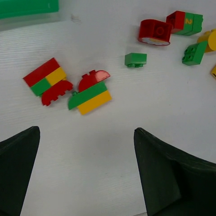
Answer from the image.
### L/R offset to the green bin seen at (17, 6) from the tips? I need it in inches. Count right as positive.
-4.2

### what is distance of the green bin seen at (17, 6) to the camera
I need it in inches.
10.3

